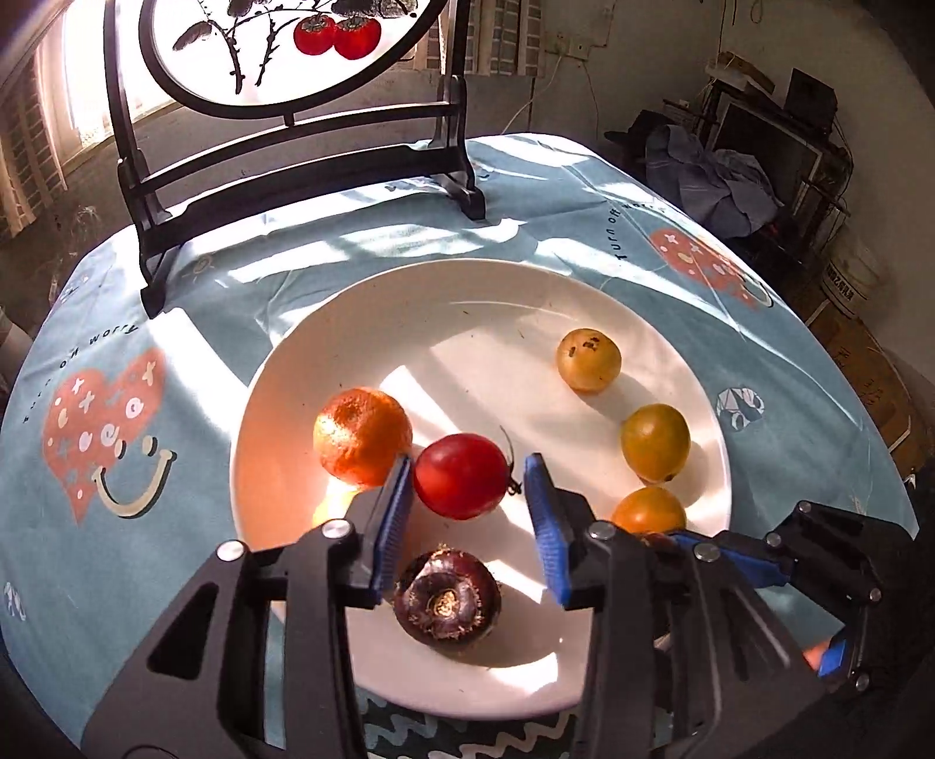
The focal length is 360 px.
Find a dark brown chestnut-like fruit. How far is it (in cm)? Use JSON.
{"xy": [446, 598], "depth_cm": 11.7}
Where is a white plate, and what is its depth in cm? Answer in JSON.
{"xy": [484, 291], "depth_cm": 24.2}
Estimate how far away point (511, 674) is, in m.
0.11
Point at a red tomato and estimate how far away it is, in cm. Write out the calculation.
Position in the image: (461, 476)
Edges: (418, 496), (504, 457)
Apparent size = sqrt((504 - 418)^2 + (496 - 457)^2) = 94 px
Physical size ≈ 3.2 cm
Distance from the camera = focal length * physical size / apparent size = 360 * 3.2 / 94 = 12.3 cm
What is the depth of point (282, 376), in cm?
17.4
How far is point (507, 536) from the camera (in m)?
0.16
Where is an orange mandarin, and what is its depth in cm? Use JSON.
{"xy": [361, 435], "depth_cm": 14.0}
